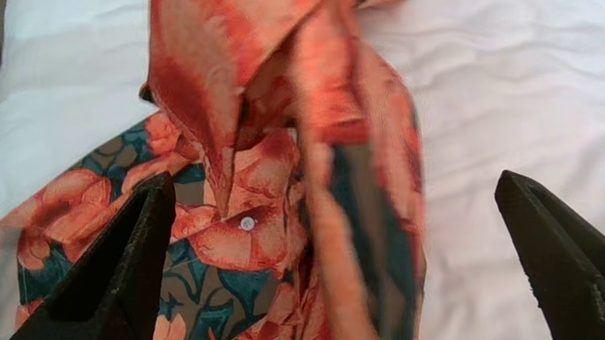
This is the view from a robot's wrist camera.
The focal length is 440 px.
Along the camera's viewing axis, how much farther is the spot at (393, 15) than the spot at (472, 318)?
A) 7 in B) 3 in

A) 7 in

How far back from the lens is the shirt at (250, 239)?
A) 62 in B) 15 in C) 31 in D) 8 in

B) 15 in

Guess how far the spot at (559, 152) is from the lens.
A) 26 in B) 45 in C) 15 in D) 78 in

C) 15 in

Next: the spot at (431, 251) or the spot at (444, 85), which is closer to the camera?
A) the spot at (444, 85) B) the spot at (431, 251)

B) the spot at (431, 251)

Quick one: depth of the spot at (470, 238)?
A) 14 in B) 22 in

A) 14 in

